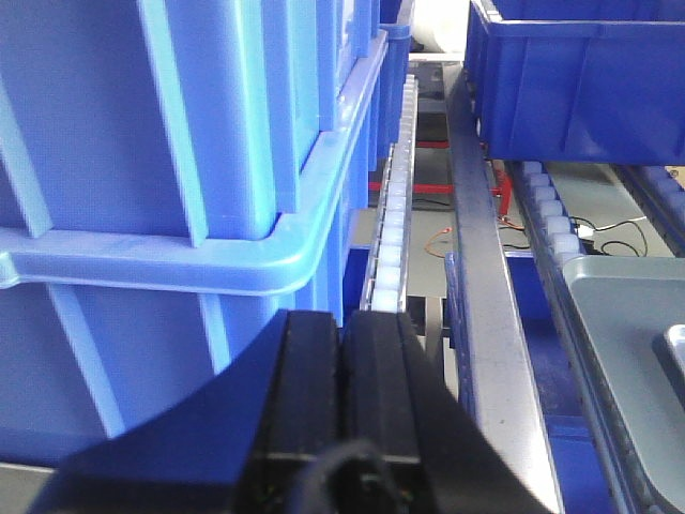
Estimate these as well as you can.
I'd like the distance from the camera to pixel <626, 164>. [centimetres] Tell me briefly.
Looking through the camera, pixel <626, 164> is about 65.4 centimetres away.
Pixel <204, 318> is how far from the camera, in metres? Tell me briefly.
The distance between the lens and pixel <204, 318> is 0.225 metres.
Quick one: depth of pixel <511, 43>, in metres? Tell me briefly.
The distance between the lens and pixel <511, 43> is 0.603 metres.
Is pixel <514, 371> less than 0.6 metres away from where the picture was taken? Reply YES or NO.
YES.
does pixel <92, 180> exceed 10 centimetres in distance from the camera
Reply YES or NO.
YES.
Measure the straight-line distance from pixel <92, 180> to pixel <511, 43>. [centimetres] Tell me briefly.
The Euclidean distance from pixel <92, 180> to pixel <511, 43> measures 52.7 centimetres.
